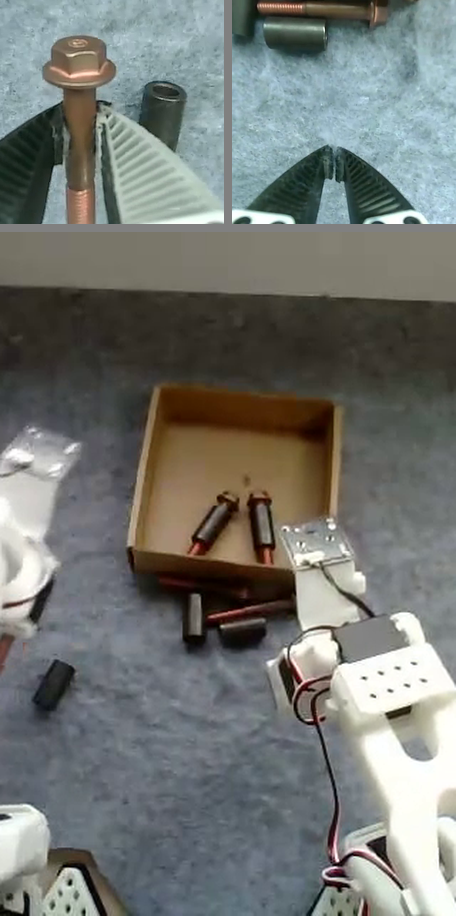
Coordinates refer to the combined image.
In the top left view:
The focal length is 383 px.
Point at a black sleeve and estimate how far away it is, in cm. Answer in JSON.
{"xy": [163, 112], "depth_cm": 15.4}
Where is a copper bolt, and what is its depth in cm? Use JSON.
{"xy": [78, 102], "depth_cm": 11.4}
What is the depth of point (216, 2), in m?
0.152
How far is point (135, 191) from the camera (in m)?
0.088
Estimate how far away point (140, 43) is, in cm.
16.0
